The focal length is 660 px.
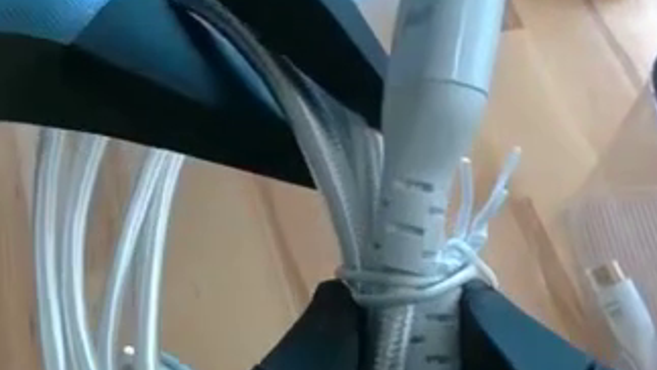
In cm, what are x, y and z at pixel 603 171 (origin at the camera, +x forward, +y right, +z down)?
(32.4, 13.7, -0.7)

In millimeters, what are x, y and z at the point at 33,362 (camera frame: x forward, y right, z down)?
(254, -112, 68)

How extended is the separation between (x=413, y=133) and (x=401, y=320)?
2.6cm

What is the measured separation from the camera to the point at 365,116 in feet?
0.343

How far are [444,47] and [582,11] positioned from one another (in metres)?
0.323

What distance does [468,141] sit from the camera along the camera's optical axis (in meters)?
0.091

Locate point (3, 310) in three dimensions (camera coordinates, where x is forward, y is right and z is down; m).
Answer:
(0.263, -0.128, 0.049)

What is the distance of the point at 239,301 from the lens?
274 mm

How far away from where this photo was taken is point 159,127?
10.3 centimetres

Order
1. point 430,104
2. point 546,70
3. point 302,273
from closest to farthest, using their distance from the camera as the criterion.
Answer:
point 430,104 < point 302,273 < point 546,70

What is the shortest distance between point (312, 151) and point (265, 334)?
0.179 meters

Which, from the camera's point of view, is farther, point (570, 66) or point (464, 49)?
point (570, 66)

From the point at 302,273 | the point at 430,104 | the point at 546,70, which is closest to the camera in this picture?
the point at 430,104

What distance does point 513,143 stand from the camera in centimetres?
32.6

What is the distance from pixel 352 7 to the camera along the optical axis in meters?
0.103

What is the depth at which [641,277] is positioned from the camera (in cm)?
29.9

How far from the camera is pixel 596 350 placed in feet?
0.920

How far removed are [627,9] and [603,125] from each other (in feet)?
0.285

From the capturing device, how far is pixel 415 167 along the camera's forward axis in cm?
9.0

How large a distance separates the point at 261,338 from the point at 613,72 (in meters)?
0.236

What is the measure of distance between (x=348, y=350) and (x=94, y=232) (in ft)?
0.743

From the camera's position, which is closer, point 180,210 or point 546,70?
point 180,210

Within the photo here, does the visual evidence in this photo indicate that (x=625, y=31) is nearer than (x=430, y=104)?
No
